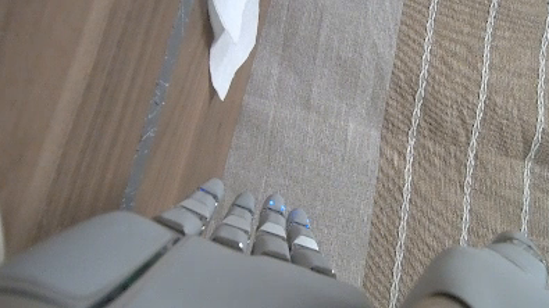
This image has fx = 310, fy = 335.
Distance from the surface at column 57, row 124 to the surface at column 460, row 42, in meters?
0.569 meters.

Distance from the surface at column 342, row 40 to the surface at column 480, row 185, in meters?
0.325 meters.

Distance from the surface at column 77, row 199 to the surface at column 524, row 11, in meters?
0.692 meters.

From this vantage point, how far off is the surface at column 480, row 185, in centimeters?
47.5 centimeters.

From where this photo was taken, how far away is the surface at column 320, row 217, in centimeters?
48.0 centimeters.

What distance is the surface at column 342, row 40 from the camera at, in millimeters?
522 millimeters.

